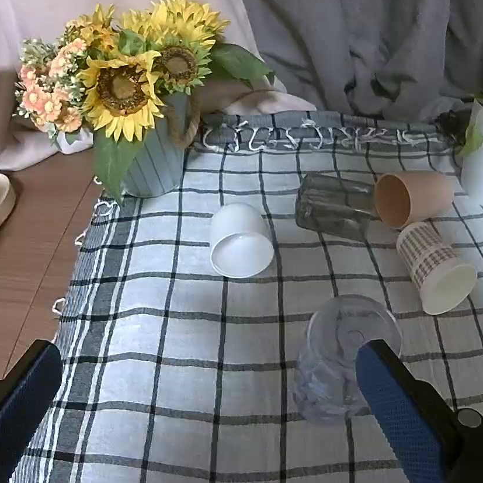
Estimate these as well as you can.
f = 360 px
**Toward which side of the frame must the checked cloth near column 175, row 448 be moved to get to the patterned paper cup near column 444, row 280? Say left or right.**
right

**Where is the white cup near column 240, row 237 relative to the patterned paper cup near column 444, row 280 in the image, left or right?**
left

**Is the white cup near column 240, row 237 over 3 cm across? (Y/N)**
Y

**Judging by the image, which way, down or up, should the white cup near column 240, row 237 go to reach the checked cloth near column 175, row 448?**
down

